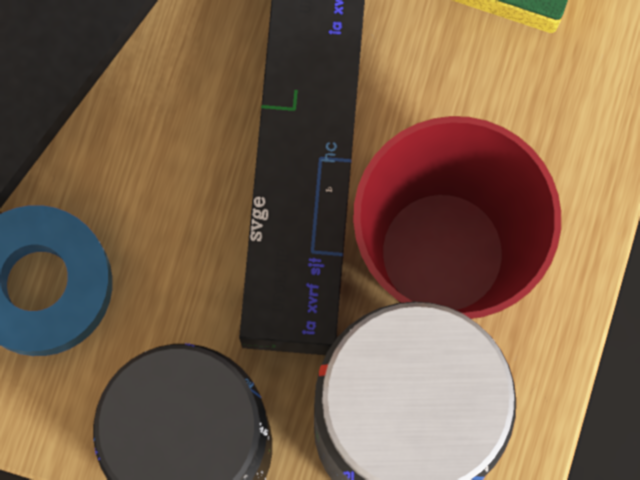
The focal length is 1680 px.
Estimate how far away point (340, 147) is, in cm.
78.5
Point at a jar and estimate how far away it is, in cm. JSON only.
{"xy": [413, 397], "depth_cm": 64.7}
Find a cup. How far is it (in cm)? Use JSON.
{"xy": [458, 216], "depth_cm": 81.4}
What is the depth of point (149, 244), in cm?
81.5
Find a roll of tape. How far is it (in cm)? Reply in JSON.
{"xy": [79, 291], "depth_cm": 79.1}
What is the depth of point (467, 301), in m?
0.806
